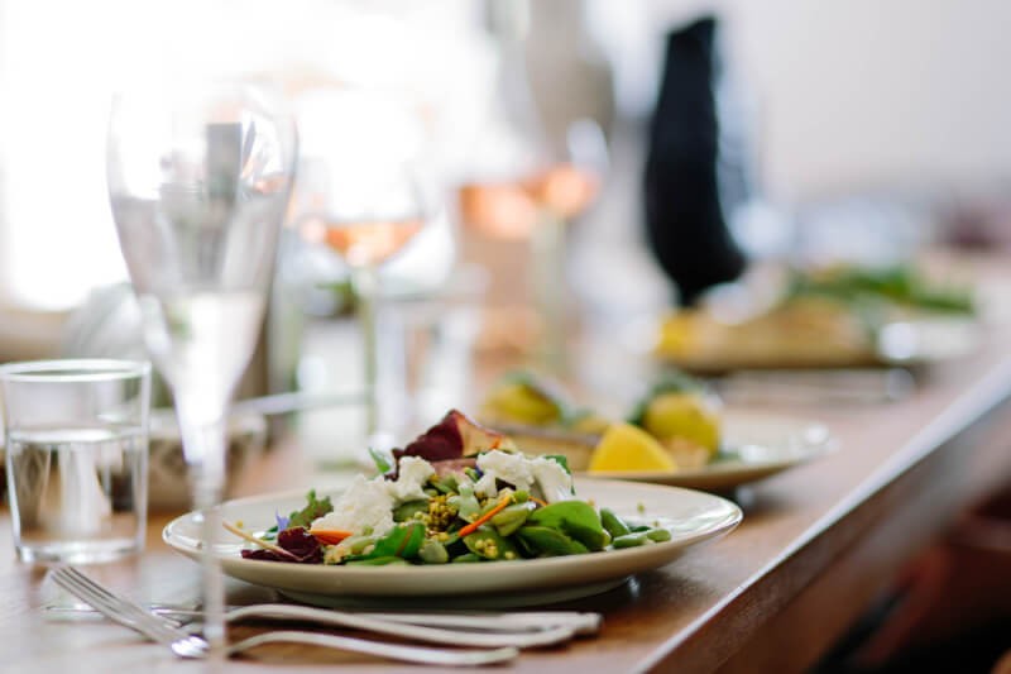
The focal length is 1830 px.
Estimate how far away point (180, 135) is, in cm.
71.3
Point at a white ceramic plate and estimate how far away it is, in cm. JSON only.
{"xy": [475, 579], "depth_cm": 74.1}
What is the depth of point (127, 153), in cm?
72.4
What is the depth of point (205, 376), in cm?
70.5
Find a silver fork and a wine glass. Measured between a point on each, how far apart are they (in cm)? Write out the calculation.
Silver fork: pixel (407, 624), depth ≈ 73.9 cm
Wine glass: pixel (199, 258), depth ≈ 69.9 cm
Offset across the image ≈ 16.5 cm
Depth offset = 73.9 − 69.9 = 4.0 cm
Distance = √(offset across the image² + depth offset²) = √(16.5² + 4.0²) = 17.0 cm
